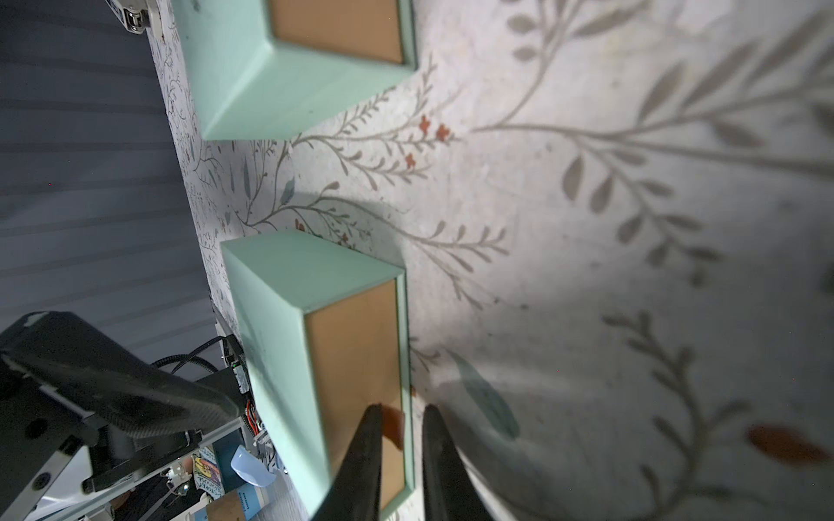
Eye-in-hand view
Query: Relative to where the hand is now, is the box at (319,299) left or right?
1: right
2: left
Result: 2
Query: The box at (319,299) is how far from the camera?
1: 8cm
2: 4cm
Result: 1
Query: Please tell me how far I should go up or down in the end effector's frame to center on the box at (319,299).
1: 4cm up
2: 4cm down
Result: 1
